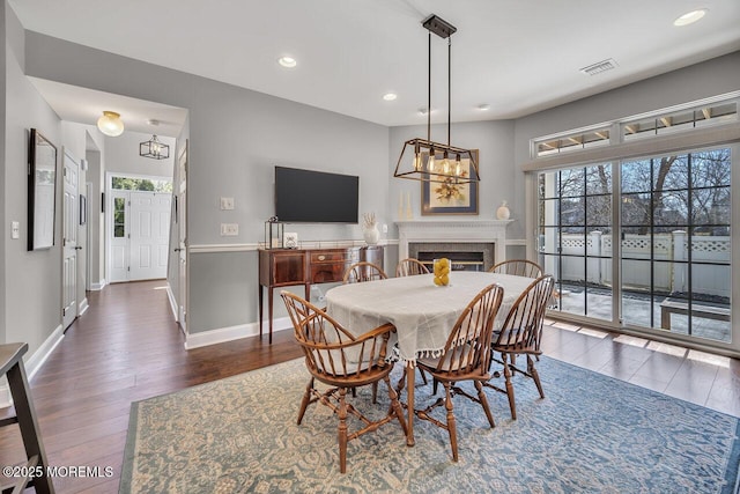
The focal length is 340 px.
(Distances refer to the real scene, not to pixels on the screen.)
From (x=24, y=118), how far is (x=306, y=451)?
10.5 feet

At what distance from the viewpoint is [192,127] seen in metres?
3.34

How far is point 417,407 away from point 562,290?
3.02 meters

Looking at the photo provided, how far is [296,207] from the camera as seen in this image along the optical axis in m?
3.94

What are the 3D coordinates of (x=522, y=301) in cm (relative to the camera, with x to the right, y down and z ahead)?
(94, 34, 210)

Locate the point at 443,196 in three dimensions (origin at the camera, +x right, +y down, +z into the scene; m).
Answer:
(1.05, -0.73, 4.82)

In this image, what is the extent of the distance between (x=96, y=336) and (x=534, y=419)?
433 centimetres

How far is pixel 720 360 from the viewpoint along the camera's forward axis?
2975 mm

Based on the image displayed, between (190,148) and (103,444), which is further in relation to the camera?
(190,148)

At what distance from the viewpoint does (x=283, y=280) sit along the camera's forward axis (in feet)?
11.4

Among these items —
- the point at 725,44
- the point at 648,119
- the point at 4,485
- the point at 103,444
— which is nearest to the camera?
the point at 4,485

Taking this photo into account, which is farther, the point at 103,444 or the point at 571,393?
the point at 571,393

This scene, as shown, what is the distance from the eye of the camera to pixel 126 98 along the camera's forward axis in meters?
3.01

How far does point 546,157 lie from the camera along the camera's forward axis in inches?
168

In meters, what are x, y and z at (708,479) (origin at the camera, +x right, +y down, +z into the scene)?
(1.56, 1.07, 1.56)

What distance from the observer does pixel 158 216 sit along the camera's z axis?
25.7 feet

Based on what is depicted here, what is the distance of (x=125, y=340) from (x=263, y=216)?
6.31ft

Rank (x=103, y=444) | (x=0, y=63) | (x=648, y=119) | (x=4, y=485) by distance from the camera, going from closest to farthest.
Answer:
(x=4, y=485) → (x=103, y=444) → (x=0, y=63) → (x=648, y=119)

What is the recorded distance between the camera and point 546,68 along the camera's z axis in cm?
323

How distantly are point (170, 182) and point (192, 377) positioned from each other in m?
6.76

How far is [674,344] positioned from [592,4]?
10.5 feet

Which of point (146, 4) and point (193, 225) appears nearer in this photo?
point (146, 4)

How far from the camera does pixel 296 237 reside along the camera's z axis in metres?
3.74
